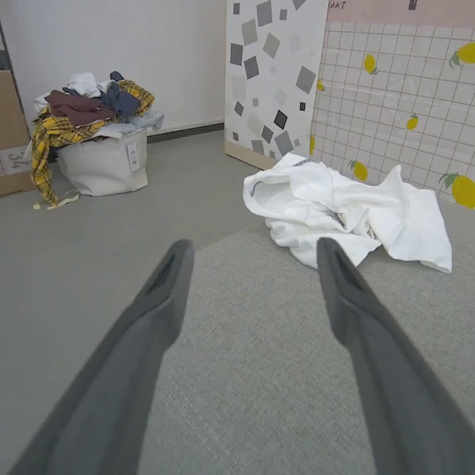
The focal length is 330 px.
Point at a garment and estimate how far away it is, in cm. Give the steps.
Location: (78, 107)
Edges: (49, 105), (110, 117)
Size in pixels = sqrt((110 - 49)**2 + (117 - 105)**2) = 62 px
Actual size ~ 21.1 cm
Distance from the camera = focal length * actual size / size in pixels = 330 * 21.1 / 62 = 112.3 cm
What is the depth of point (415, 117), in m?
0.977
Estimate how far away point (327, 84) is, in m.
1.159
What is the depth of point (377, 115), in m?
1.064
